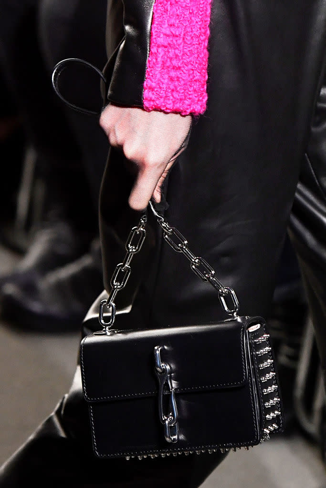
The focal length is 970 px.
Estimate the camera's range to the metal clasp hardware. Measure in m. Reply in plain English.
1.022 m.
From the camera, how far is the bag flap? Measure in m. Reply in plain English.
It's 1.022 m away.
Estimate the distance between the camera and the point at x=140, y=289. Measure in m. Reply in plain English.
The point at x=140, y=289 sits about 1.103 m away.
Looking at this photo, what's the depth of the point at x=136, y=127? Measure in m. Reply in plain English.
1.007 m from the camera.
